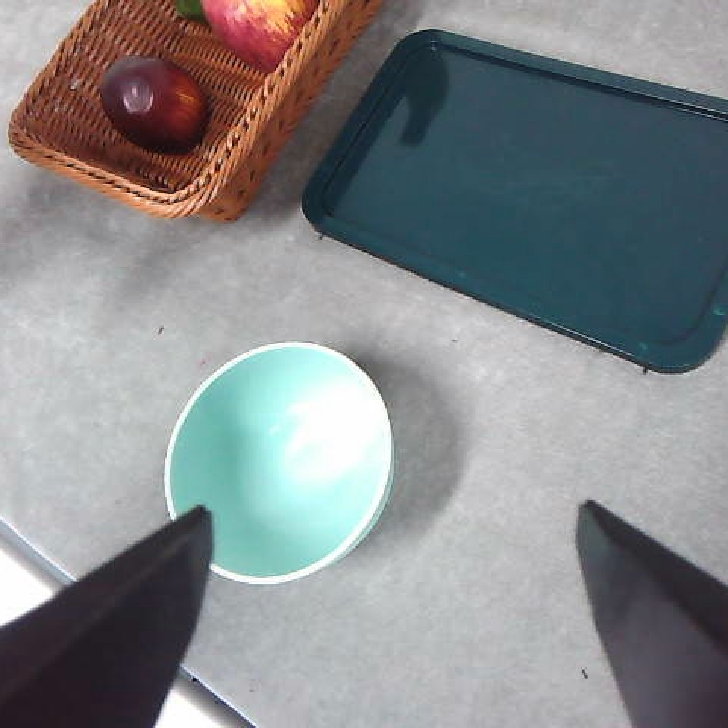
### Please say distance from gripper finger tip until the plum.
41.5 centimeters

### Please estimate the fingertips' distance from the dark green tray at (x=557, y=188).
32.4 centimeters

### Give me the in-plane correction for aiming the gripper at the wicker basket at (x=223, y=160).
Left by 10.1 centimeters and up by 3.7 centimeters

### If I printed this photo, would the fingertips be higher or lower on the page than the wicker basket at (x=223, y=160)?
Lower

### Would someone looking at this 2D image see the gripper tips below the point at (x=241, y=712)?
No

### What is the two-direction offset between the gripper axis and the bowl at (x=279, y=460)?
Left by 6.6 centimeters and down by 12.2 centimeters

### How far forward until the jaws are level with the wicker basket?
31.7 centimeters

